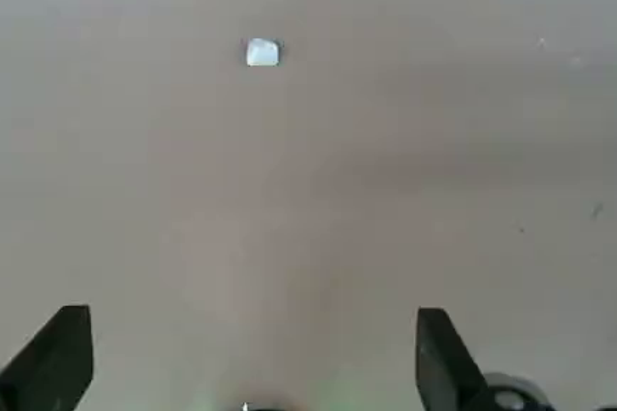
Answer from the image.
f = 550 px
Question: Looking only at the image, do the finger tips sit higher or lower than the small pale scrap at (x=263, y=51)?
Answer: Lower.

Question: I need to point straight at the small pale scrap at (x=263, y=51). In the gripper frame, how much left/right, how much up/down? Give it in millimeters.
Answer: Left: 23 millimeters / up: 85 millimeters.

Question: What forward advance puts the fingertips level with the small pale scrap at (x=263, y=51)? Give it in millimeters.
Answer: 420 millimeters.

